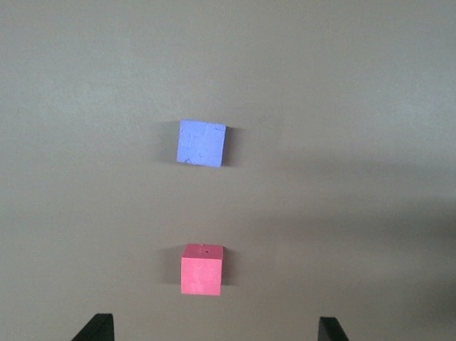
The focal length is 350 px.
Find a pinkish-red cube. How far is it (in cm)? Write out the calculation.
Location: (202, 270)
Opposite edges: (200, 295), (203, 244)
Size in pixels = sqrt((203 - 200)^2 + (295 - 244)^2) = 51 px
Real size: about 8.1 cm
Distance from the camera = focal length * real size / size in pixels = 350 * 8.1 / 51 = 55.6 cm
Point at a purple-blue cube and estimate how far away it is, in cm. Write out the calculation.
Location: (202, 143)
Opposite edges: (178, 140), (224, 145)
Size in pixels = sqrt((224 - 178)^2 + (145 - 140)^2) = 46 px
Real size: about 6.2 cm
Distance from the camera = focal length * real size / size in pixels = 350 * 6.2 / 46 = 47.2 cm
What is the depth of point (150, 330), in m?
0.604
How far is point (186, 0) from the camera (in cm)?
49.0
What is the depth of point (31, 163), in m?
0.537
